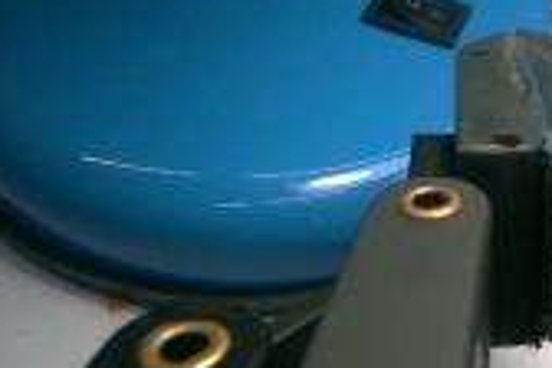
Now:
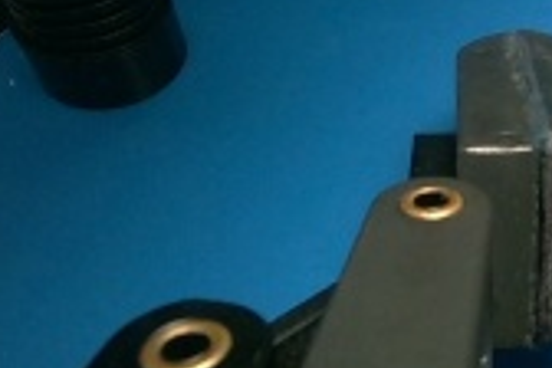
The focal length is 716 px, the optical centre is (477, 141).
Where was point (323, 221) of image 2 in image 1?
[273, 26]
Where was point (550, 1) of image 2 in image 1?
out of view
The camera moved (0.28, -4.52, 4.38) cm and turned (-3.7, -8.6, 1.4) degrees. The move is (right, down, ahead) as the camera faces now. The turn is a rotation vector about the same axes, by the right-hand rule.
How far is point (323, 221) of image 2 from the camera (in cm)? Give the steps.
Same point in image 1: (273, 26)
Lens distortion: small
Without the rotation = (273, 26) rotated by (3.7, 8.6, -1.4) degrees = (380, -14)
Disparity in y = -14 - 221 = -235 px
Pixels from centre = -14 - 141 = -155 px
Depth = (focal length × move down - pixels from centre × move ahead) / disparity = (716 × (-4.52) - (-155) × 4.38) / (-235) = (-3236.32 - (-678.9)) / (-235) = -2557.42 / (-235) = 10.9 cm
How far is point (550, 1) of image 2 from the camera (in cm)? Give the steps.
Same point in image 1: out of view, so can't triangulate
Depth ≈ 14.2 cm
